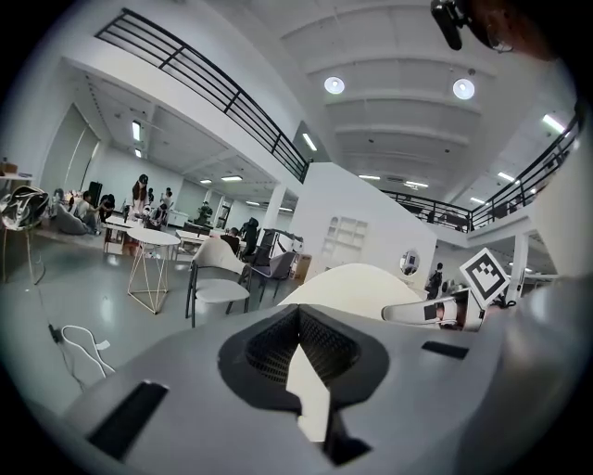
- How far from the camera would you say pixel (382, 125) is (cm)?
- 394.3 cm
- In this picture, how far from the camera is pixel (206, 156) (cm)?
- 335.7 cm
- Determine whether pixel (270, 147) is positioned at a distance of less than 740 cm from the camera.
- yes
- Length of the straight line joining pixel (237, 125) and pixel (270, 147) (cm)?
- 119.3 cm
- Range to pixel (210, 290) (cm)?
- 90.9 cm
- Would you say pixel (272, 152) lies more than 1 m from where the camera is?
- yes
